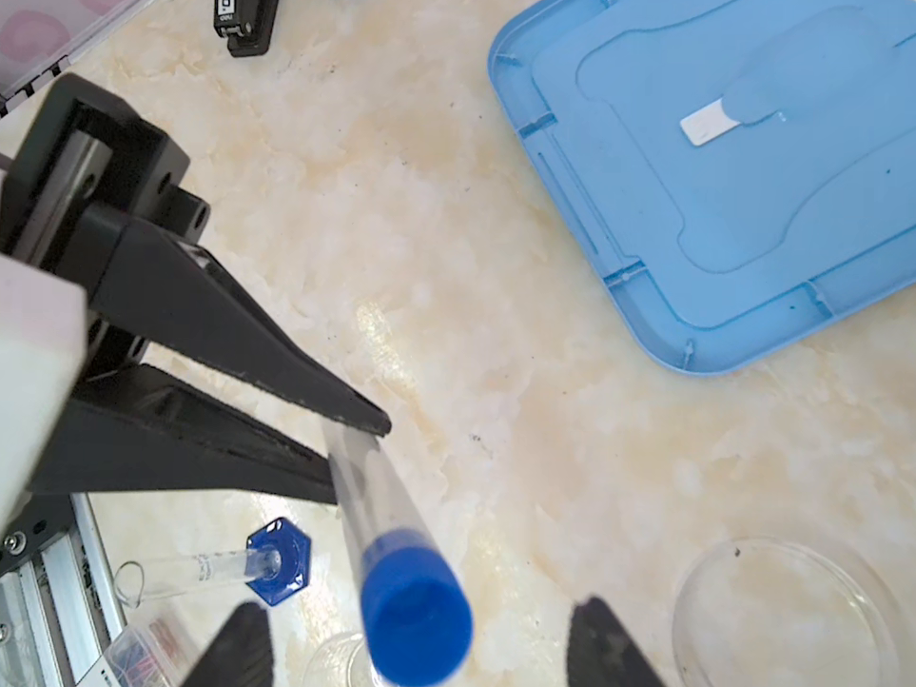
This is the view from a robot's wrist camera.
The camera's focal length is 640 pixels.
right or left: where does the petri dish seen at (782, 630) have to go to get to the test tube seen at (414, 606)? Left
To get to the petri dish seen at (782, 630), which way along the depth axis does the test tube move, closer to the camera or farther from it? Farther
